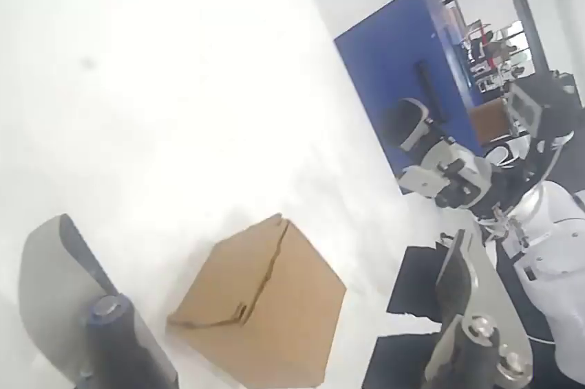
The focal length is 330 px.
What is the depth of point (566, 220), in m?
0.35
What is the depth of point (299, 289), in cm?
21.8
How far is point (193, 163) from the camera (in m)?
0.28
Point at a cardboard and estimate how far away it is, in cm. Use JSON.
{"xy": [259, 309], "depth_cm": 18.6}
